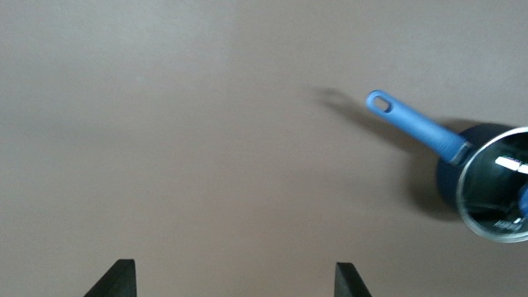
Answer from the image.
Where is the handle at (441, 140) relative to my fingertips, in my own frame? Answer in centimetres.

right 25.9; up 5.4; forward 29.6

